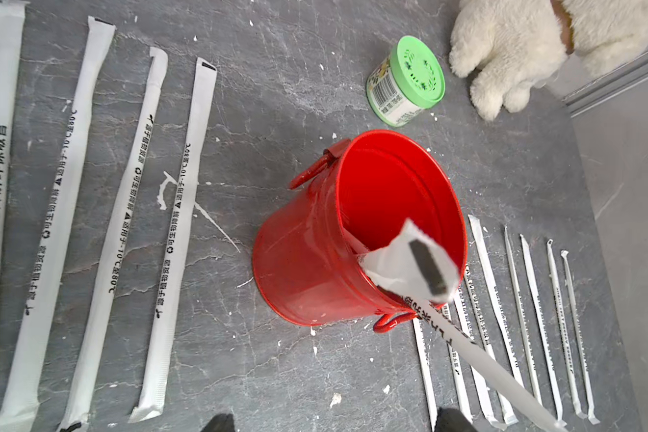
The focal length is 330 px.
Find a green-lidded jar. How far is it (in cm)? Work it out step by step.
Position in the image: (407, 81)
Endpoints: (376, 113), (435, 55)
Size in pixels = sqrt((435 - 376)^2 + (113 - 55)^2) = 83 px
Physical size ≈ 8.4 cm
Depth = focal length * physical size / size in pixels = 330 * 8.4 / 83 = 33.4 cm
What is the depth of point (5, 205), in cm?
17.2
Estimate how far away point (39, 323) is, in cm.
16.6
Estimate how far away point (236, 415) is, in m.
0.21
